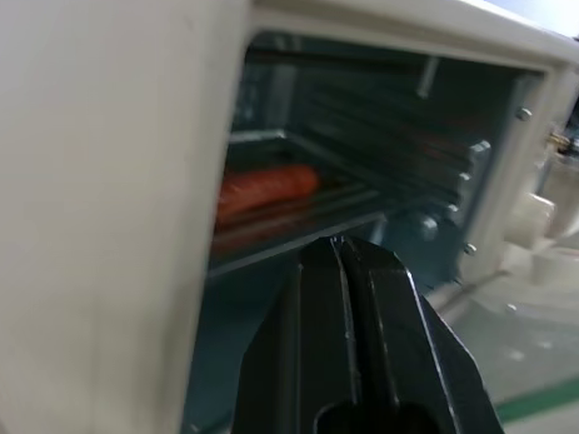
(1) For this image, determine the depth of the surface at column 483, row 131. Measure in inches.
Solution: 13.2 in
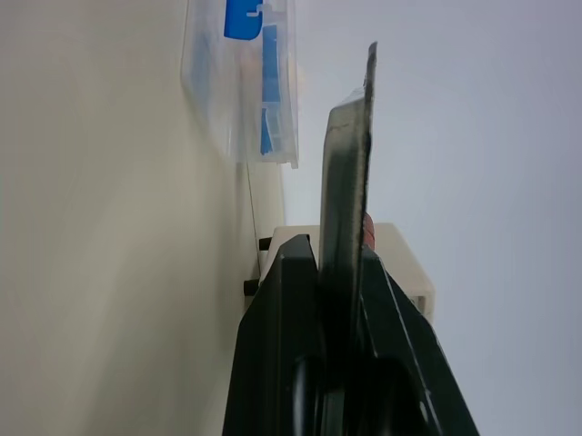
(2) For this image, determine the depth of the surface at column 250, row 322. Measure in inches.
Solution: 2.6 in
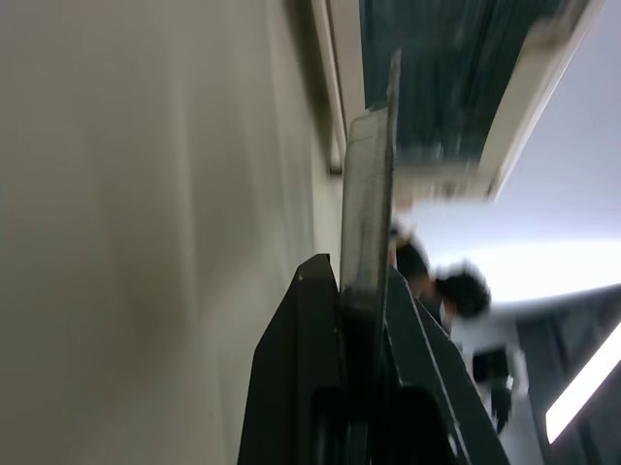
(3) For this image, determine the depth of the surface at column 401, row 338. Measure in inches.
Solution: 2.4 in
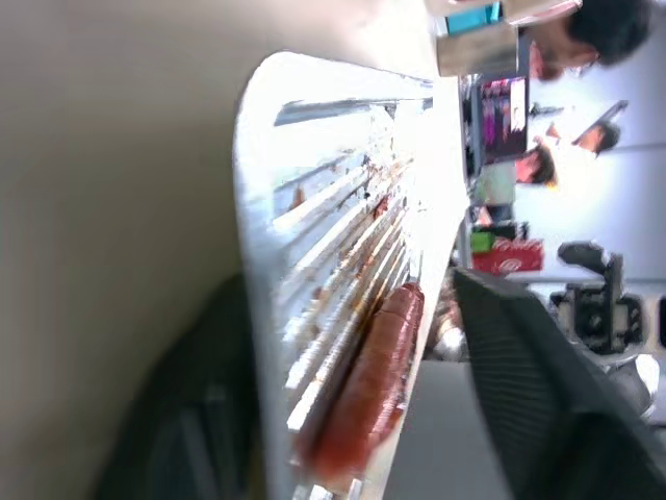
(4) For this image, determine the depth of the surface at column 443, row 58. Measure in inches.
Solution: 15.5 in
